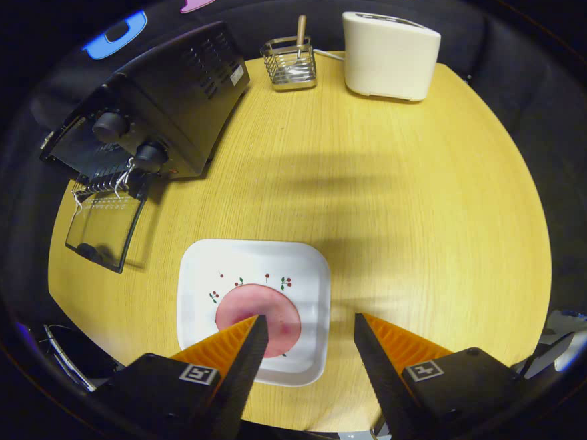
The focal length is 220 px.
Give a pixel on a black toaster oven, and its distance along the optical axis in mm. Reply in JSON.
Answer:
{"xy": [167, 107], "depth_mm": 159}

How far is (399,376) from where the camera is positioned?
5.8cm

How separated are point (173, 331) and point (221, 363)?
190 mm

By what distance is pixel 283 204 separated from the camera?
0.745 feet

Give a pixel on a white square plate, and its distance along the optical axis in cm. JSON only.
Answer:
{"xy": [253, 274], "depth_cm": 20.5}

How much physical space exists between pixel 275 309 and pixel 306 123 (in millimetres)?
252

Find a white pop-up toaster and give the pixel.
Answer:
(391, 55)

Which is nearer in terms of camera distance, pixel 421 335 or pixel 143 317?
pixel 421 335

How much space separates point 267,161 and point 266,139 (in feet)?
0.14

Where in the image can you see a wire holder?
(289, 64)

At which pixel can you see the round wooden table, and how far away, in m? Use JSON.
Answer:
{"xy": [413, 201], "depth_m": 0.196}

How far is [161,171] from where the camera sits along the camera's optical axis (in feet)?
0.78

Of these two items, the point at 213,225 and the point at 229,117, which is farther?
the point at 229,117

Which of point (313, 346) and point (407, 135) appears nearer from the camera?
point (313, 346)

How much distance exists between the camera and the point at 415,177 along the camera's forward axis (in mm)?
204

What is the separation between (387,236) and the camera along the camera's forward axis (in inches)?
7.56

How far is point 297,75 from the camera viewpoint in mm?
276

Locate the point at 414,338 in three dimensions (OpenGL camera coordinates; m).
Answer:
(0.066, -0.076, -0.091)

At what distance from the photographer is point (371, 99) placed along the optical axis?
0.845 feet

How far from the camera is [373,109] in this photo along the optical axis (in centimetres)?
24.9

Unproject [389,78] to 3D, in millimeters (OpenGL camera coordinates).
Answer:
(118, 218, -208)

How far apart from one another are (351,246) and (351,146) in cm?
13.2
